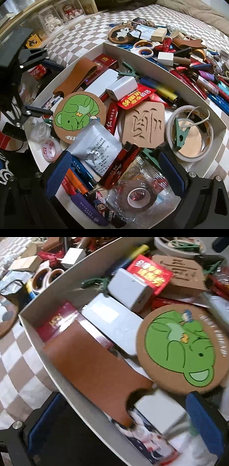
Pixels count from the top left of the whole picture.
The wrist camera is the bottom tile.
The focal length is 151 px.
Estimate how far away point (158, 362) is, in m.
0.129
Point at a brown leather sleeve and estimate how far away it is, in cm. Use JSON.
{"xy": [96, 368], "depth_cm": 12.9}
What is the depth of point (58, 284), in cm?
15.8
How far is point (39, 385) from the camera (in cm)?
16.5
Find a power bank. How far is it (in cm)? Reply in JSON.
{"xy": [115, 327], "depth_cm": 15.9}
